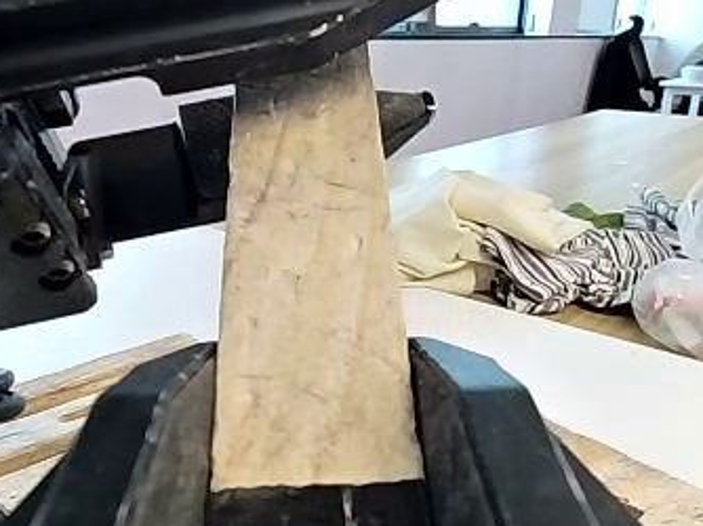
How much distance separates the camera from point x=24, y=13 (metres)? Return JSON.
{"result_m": 0.097}
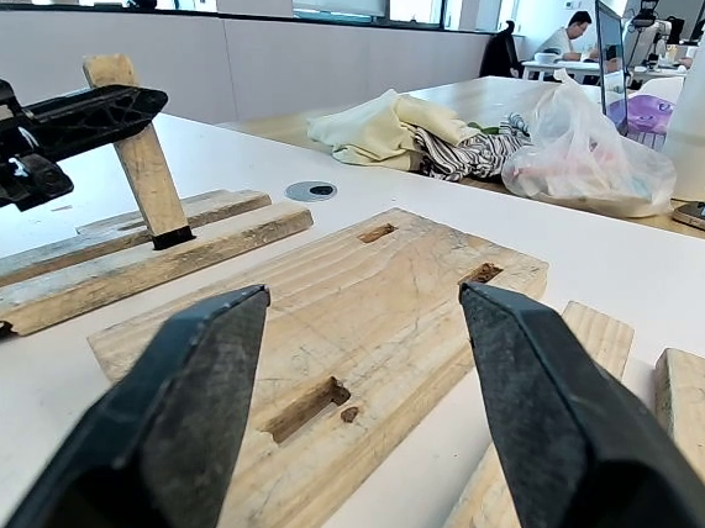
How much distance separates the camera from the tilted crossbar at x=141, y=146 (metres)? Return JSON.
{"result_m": 0.253}
